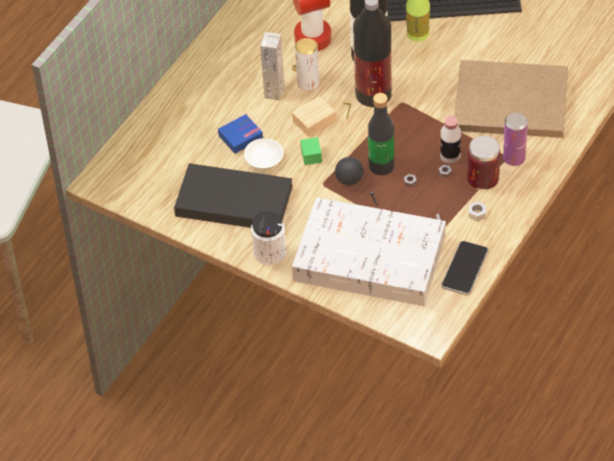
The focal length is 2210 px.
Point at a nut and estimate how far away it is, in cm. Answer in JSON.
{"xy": [477, 207], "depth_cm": 502.6}
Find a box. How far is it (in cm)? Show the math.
Location: (510, 94)
Edge pixels: (457, 95), (565, 102)
Size in pixels = √((565 − 457)² + (102 − 95)²) = 108 px
Actual size ≈ 25.4 cm
Depth = focal length × actual size ÷ size in pixels = 2210 × 25.4 ÷ 108 = 519.8 cm
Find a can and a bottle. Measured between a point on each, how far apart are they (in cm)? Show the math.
Can: pixel (515, 139), depth ≈ 503.4 cm
Bottle: pixel (381, 138), depth ≈ 500.9 cm
Gap across the image ≈ 30.7 cm
Depth gap = 503.4 − 500.9 = 2.5 cm
Distance = √(gap across the image² + depth gap²) = √(30.7² + 2.5²) = 30.8 cm
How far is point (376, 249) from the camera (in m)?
4.904
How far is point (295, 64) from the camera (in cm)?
533.0
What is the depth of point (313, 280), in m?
4.902
